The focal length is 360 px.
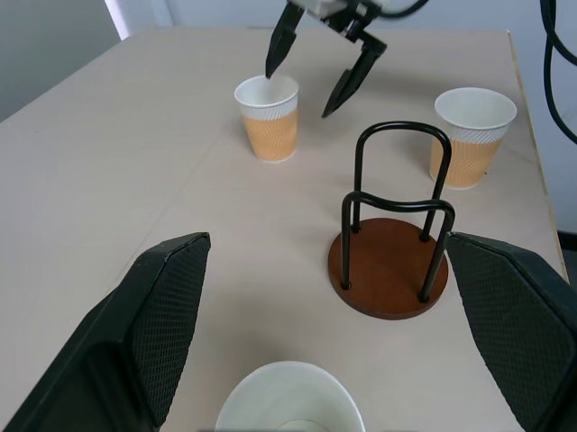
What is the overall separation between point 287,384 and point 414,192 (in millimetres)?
258

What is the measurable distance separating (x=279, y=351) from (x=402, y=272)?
12.4 cm

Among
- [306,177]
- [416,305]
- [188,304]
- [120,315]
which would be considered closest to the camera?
[120,315]

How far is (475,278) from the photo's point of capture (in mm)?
88

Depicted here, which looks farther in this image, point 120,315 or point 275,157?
point 275,157

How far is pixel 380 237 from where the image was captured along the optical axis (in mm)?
334

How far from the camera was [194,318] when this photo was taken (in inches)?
3.58

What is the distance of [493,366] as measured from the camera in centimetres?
7.9

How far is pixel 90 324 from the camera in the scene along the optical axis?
6.1 centimetres

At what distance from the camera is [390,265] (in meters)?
0.313

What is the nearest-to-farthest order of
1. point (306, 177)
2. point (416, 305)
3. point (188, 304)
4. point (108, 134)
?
point (188, 304)
point (416, 305)
point (306, 177)
point (108, 134)

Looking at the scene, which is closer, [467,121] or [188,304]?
[188,304]

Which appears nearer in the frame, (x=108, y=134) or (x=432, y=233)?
(x=432, y=233)

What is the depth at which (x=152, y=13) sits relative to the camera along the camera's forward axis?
0.942 m

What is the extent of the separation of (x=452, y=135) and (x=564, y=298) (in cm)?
29.4

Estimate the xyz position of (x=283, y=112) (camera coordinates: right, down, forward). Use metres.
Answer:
(-0.006, -0.114, 0.379)

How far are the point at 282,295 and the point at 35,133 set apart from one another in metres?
0.503

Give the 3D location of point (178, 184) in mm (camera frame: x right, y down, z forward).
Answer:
(-134, -41, 428)

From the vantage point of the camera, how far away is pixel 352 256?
324 millimetres

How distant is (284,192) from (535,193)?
0.259m

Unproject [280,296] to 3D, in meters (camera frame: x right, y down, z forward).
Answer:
(-0.008, 0.069, 0.312)

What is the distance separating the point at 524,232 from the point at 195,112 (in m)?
0.449

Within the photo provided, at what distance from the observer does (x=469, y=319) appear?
91mm
